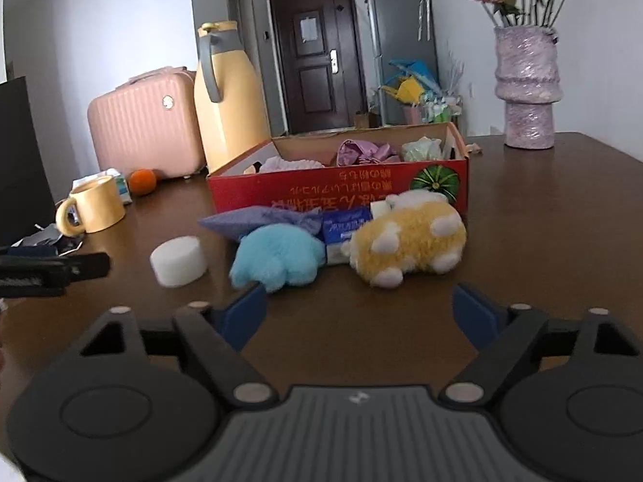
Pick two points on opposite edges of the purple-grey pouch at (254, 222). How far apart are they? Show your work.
Actual size ≈ 13.3 cm
Edges: (205, 227), (322, 217)
Size in the image = √((322 − 205)² + (227 − 217)²) = 117 px
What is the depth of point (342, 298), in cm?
29.9
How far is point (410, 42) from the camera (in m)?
2.99
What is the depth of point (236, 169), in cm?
51.1
